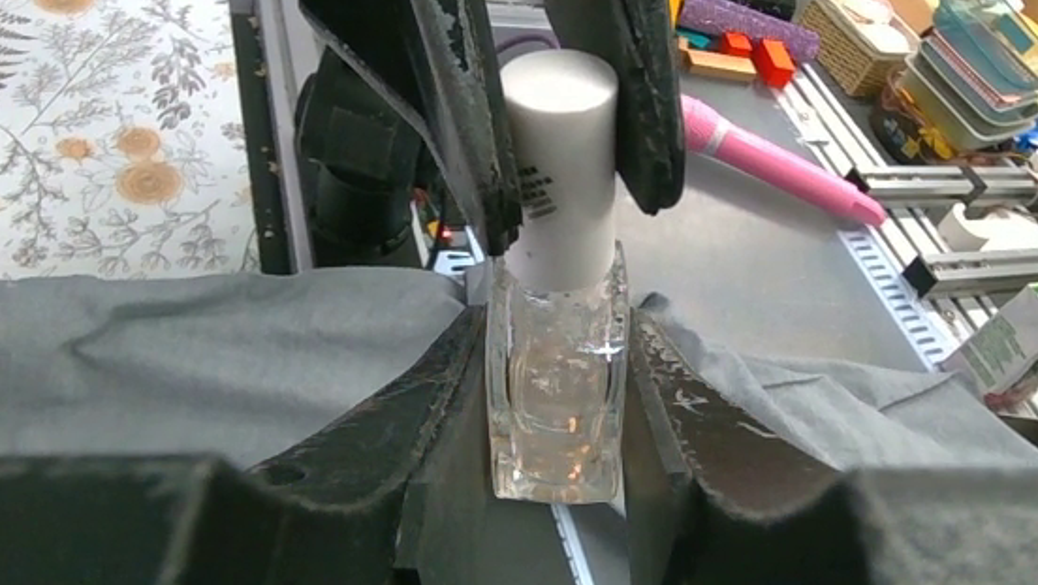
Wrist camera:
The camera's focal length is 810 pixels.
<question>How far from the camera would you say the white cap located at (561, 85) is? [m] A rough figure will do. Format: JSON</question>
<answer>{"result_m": 0.10}</answer>
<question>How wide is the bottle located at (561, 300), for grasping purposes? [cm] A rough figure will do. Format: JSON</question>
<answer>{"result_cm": 2}</answer>
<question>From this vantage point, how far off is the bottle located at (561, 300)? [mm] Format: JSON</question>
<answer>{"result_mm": 115}</answer>
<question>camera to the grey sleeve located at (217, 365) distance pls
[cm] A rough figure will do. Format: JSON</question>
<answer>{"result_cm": 42}</answer>
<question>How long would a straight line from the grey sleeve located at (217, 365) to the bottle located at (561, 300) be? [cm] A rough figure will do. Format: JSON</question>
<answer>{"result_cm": 36}</answer>
